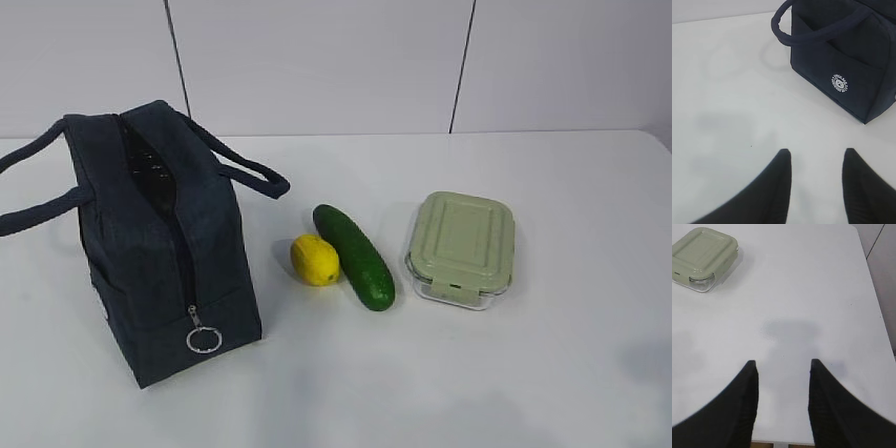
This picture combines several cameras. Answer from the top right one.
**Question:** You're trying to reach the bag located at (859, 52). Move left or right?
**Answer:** right

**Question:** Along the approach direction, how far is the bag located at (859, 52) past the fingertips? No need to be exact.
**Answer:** About 9 in.

